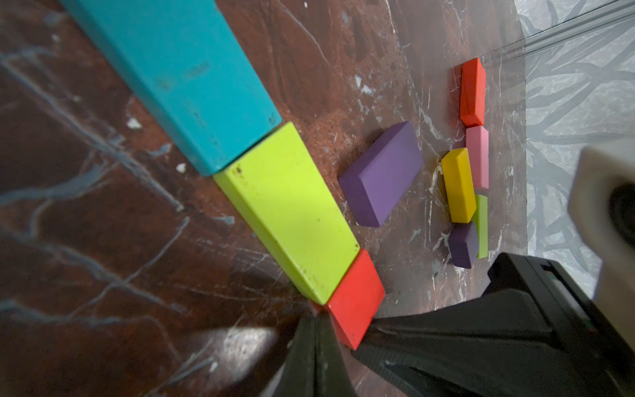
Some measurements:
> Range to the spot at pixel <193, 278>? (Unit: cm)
7.0
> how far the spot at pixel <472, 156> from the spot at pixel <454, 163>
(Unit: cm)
6.8
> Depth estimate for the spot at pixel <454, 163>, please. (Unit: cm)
19.0
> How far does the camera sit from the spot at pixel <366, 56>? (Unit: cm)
13.0
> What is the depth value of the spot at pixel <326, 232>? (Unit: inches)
3.4
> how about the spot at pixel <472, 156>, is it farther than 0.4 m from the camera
no
